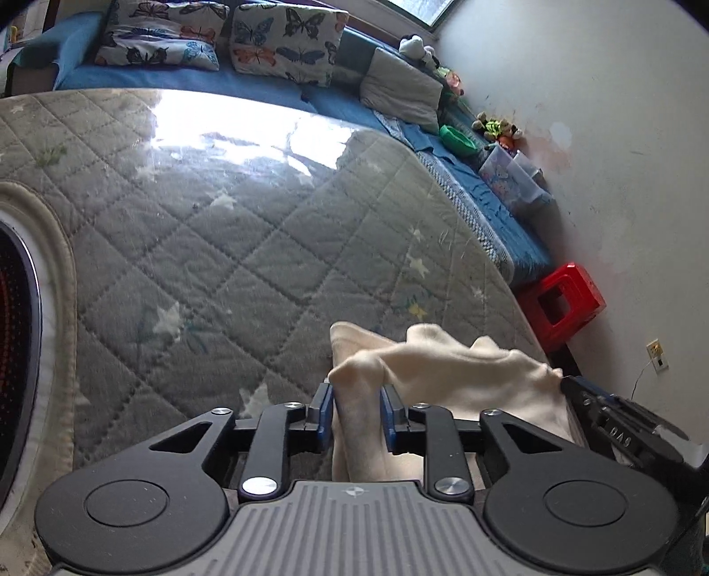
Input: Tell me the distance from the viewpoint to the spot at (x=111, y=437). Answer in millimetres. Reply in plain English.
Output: That's 119 millimetres.
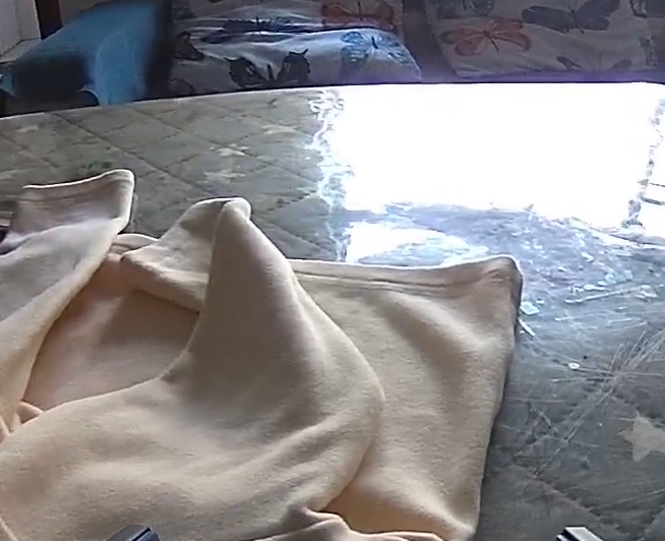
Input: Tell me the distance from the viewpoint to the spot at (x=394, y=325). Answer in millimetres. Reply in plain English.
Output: That's 307 millimetres.
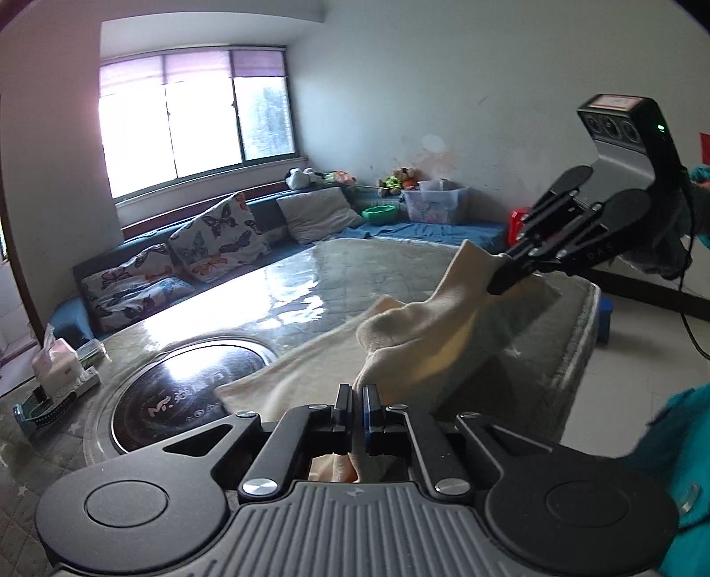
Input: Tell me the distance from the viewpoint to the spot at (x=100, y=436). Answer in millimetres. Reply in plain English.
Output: That's 295 millimetres.
